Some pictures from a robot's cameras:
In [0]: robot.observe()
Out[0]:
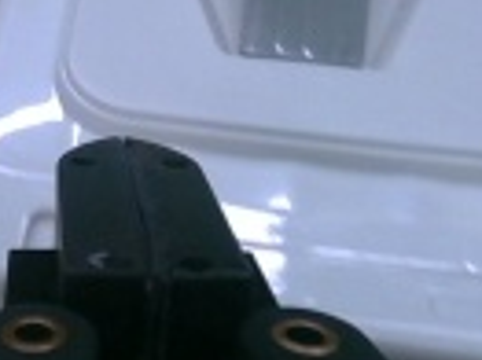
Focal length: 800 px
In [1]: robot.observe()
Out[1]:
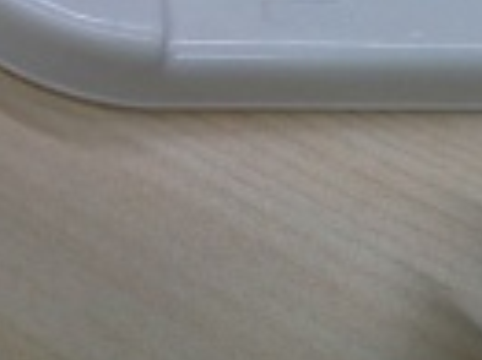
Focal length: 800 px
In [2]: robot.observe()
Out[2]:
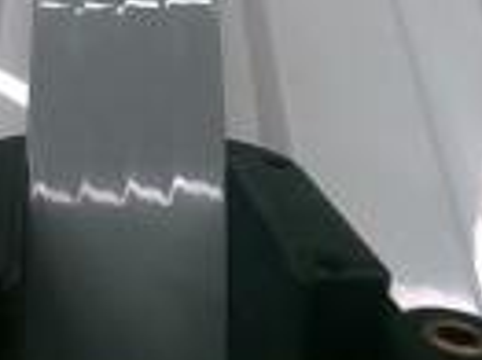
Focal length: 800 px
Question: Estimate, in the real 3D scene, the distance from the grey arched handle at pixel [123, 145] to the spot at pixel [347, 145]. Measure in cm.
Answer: 8.6

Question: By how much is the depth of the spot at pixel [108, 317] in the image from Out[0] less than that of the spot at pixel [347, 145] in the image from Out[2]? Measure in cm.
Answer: 9.4

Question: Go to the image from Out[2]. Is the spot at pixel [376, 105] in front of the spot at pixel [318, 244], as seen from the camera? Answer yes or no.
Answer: No.

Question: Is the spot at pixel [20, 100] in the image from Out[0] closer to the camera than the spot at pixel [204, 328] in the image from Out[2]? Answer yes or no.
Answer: No.

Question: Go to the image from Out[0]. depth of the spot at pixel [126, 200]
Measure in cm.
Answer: 9.3

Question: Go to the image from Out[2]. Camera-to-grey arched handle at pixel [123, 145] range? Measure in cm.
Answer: 9.3

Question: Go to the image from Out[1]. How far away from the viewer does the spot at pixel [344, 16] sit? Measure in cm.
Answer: 11.2

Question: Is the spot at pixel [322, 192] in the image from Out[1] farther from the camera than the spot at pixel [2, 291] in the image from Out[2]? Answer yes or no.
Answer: Yes.

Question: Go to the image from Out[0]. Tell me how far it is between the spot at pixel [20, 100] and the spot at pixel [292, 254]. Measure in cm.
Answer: 6.7

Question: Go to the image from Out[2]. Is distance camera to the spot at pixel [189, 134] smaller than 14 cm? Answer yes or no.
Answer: Yes.

